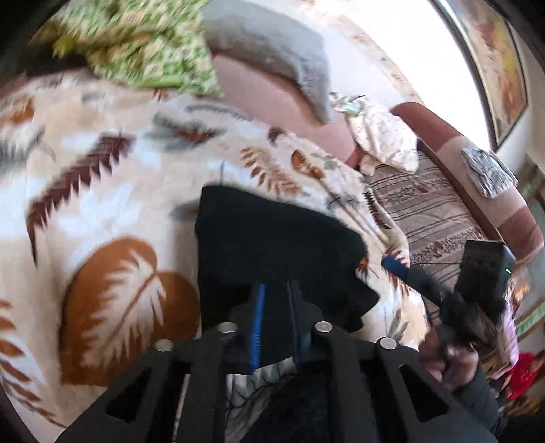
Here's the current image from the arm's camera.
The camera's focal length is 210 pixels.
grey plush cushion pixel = (x=273, y=55)
